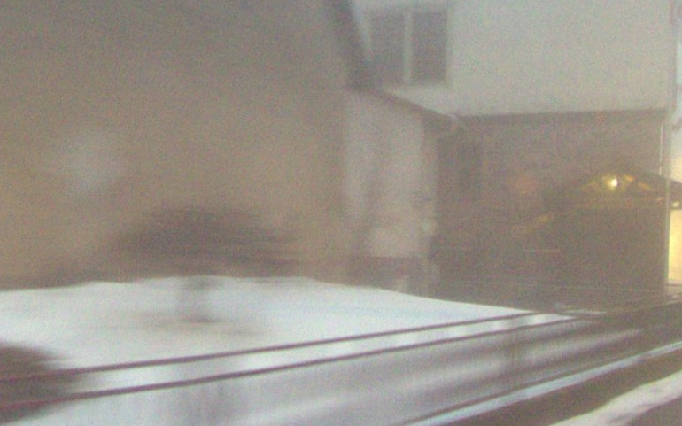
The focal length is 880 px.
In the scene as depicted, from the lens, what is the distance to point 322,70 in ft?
46.4

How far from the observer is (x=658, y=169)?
2381 cm

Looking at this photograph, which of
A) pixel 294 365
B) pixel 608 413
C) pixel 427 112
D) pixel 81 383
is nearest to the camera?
pixel 81 383

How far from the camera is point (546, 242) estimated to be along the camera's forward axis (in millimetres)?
22857

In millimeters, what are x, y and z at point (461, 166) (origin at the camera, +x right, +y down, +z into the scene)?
(3419, -1324, 27783)

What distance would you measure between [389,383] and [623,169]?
50.9ft

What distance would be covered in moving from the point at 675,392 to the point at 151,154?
6.09m

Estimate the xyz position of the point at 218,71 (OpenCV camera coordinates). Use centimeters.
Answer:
(-160, -179, 1157)

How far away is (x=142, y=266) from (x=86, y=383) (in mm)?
1079

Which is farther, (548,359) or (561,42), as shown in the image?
(561,42)

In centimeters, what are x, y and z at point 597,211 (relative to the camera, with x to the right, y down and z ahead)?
(542, -1, 2122)

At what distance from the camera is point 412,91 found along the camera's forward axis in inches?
982

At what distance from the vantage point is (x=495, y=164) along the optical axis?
80.8 ft

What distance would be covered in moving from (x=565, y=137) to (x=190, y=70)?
1514cm

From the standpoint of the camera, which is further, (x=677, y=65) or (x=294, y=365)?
(x=677, y=65)

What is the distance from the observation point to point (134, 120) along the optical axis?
10079mm

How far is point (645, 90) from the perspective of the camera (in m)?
23.7

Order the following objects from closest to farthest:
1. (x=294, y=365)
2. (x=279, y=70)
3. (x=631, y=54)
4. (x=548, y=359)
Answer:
(x=294, y=365), (x=548, y=359), (x=279, y=70), (x=631, y=54)

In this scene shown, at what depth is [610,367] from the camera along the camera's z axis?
920 centimetres

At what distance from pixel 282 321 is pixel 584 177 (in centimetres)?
1411

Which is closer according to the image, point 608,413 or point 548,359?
point 548,359

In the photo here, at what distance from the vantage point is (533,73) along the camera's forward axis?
79.7ft

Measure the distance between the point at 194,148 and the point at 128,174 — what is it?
4.41 ft
